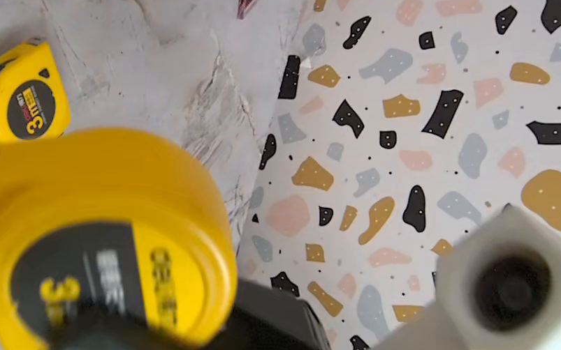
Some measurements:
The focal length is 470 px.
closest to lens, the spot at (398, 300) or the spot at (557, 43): The spot at (557, 43).
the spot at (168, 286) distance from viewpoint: 9.3 centimetres.
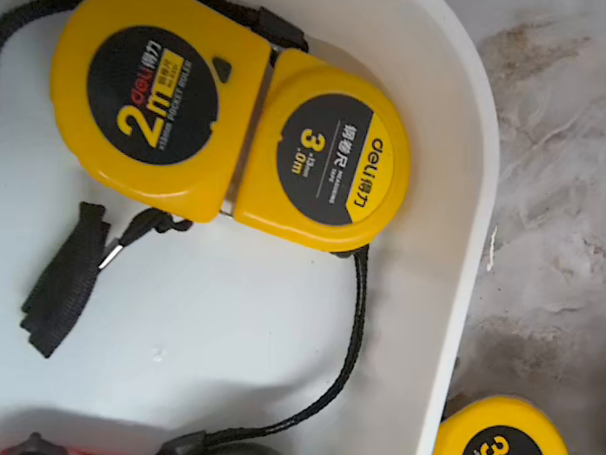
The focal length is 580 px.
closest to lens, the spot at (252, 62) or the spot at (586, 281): The spot at (252, 62).
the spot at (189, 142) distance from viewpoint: 19.0 centimetres.
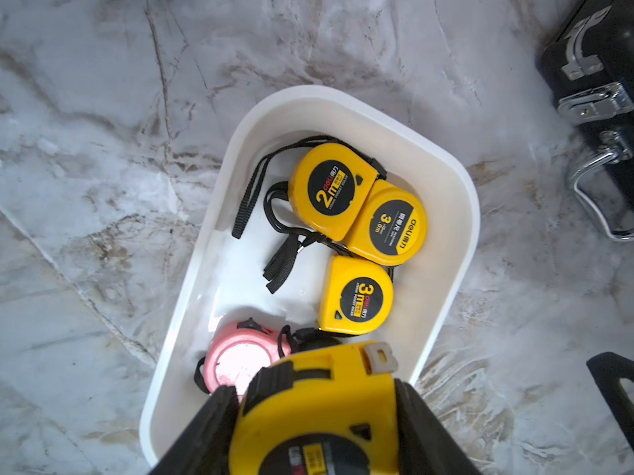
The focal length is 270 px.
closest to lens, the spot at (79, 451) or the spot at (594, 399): The spot at (79, 451).
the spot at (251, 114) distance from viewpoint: 13.5 centimetres.
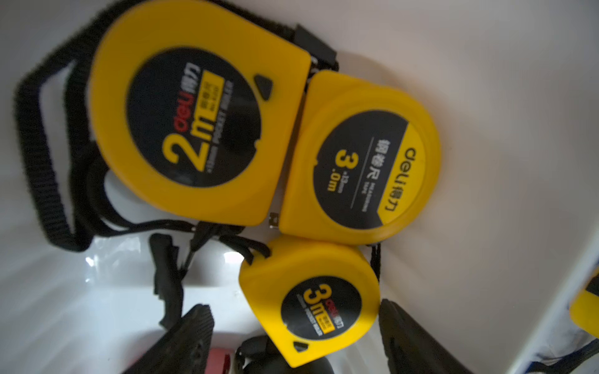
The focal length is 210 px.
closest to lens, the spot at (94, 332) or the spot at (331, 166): The spot at (331, 166).
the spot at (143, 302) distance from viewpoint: 10.4 centimetres.
